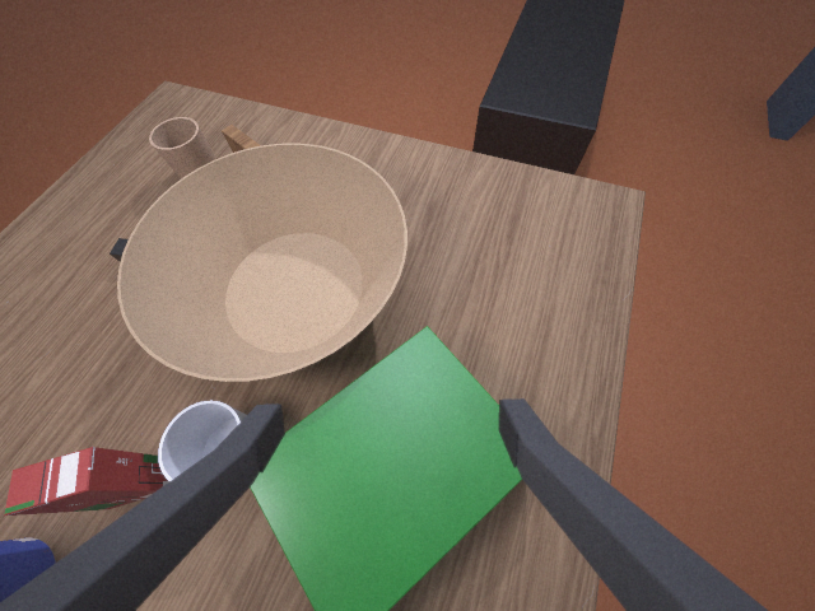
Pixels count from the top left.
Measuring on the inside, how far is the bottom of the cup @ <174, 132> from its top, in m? 0.05 metres
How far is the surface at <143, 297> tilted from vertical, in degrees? 28°
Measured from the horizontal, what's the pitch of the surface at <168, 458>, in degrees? 88°
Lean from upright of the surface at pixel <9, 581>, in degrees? 0°
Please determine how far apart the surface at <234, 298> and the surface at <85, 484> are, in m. 0.19 metres
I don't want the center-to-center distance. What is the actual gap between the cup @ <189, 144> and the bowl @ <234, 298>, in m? 0.08 metres
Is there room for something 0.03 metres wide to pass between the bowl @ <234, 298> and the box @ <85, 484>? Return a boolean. True
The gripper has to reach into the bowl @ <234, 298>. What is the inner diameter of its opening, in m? 0.23 metres
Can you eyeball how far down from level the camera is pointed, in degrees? 63°
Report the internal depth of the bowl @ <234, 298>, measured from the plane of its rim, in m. 0.08 metres
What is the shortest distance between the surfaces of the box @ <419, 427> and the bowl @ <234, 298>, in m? 0.03 metres
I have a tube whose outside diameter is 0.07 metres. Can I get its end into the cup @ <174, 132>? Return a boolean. False
